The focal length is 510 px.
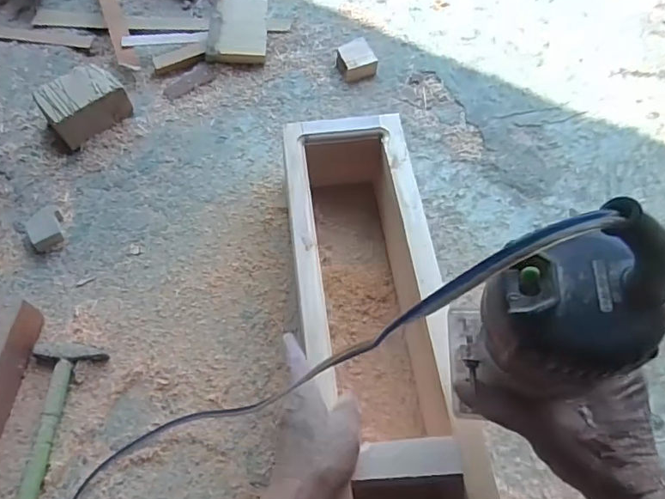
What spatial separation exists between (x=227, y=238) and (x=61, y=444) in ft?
1.069

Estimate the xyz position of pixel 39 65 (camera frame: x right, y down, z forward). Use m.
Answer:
(-0.533, -0.334, 0.861)

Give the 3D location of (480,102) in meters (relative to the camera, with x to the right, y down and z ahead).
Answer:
(0.221, -0.226, 0.819)

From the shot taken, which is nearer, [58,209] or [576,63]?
[58,209]

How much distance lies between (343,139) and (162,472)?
45.2 centimetres

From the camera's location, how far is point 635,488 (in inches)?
12.69

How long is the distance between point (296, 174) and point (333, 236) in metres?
0.121

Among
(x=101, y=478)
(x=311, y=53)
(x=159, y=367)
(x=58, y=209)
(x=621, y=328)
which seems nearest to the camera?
(x=621, y=328)

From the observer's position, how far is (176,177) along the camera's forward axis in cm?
75.1

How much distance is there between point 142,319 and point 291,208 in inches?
9.64

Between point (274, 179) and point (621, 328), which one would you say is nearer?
point (621, 328)

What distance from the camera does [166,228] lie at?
2.305 feet

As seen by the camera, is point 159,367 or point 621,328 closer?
point 621,328

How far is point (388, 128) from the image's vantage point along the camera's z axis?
649mm

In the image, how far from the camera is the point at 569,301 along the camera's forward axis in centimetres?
25.2

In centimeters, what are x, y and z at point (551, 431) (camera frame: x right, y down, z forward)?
(13.3, 11.2, 33.7)

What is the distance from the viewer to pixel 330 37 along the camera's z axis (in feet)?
2.903

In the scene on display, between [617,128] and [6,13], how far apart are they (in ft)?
3.606

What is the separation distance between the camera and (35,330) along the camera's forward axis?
60.2 cm

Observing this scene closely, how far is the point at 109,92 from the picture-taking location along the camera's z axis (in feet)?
2.463

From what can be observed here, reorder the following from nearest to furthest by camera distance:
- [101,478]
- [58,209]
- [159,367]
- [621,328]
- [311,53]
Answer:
[621,328] < [101,478] < [159,367] < [58,209] < [311,53]

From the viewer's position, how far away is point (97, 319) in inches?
24.72

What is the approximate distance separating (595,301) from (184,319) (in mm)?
499
